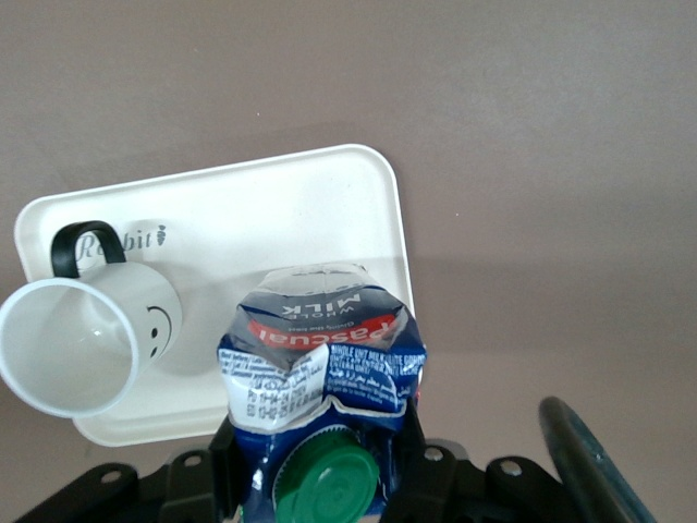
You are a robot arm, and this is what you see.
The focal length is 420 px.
Pixel (584, 500) — depth in cm? Write numbers in words. eight centimetres
Estimate the distance between the camera and pixel (448, 203). Use cm. Write numbers in words. thirty-four centimetres
Camera distance of pixel (204, 316) in cm? Write numbers in words. thirty-five centimetres
depth of pixel (245, 38)
Use cm. Write numbers in words. thirty-two centimetres
